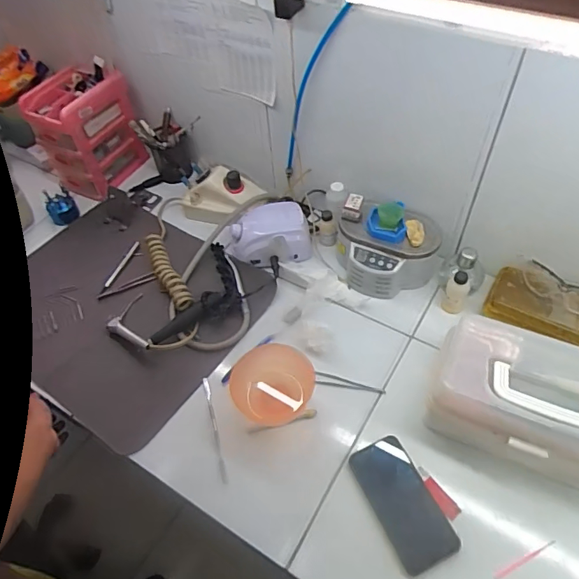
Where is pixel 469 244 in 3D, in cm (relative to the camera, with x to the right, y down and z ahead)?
(32.4, -8.0, 85.8)

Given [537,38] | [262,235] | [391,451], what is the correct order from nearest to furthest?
[537,38] → [391,451] → [262,235]

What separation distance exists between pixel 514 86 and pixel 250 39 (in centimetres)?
41.8

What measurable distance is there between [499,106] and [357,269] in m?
0.327

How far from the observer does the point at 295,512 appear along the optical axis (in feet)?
2.151

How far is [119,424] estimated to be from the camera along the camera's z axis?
0.739 metres

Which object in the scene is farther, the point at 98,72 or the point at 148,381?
the point at 98,72

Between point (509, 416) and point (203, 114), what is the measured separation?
768 mm

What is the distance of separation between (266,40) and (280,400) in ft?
1.880

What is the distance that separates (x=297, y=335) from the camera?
0.795 m

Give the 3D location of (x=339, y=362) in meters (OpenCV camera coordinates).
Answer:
(0.082, 0.119, 0.778)

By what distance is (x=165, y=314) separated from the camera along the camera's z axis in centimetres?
83.9

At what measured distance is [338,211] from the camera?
3.044ft

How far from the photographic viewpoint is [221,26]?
0.785m

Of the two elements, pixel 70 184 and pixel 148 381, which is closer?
pixel 148 381

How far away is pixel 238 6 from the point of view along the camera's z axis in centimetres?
74.0

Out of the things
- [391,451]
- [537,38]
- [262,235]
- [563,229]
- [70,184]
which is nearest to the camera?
[537,38]

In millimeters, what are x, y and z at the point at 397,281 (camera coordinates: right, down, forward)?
(191, -13, 842)

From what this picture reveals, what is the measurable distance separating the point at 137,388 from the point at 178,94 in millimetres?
581

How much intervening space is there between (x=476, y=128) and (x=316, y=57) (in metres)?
0.266

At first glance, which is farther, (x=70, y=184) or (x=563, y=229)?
(x=70, y=184)

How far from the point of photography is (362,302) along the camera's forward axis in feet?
2.782

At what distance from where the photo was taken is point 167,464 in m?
0.698
